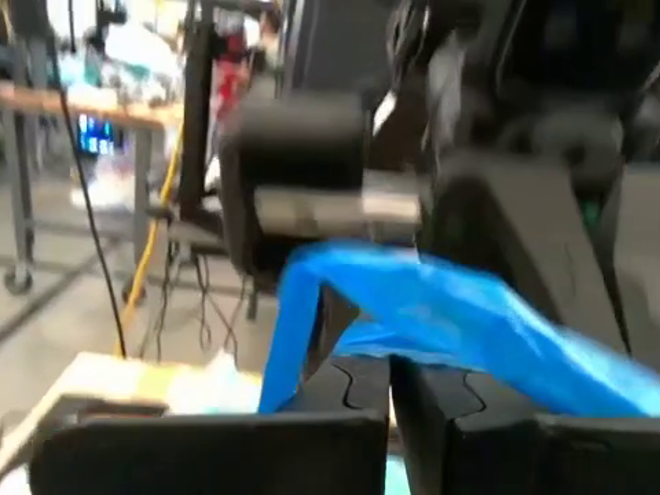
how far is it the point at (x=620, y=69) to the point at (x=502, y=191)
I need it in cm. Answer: 5.6 cm
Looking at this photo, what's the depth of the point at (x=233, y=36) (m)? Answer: 0.947 m
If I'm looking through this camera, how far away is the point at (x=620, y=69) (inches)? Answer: 4.6 in
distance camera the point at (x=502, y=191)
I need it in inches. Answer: 4.0 in
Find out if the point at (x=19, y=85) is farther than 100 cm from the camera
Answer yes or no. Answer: yes
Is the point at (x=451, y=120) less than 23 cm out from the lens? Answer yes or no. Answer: yes
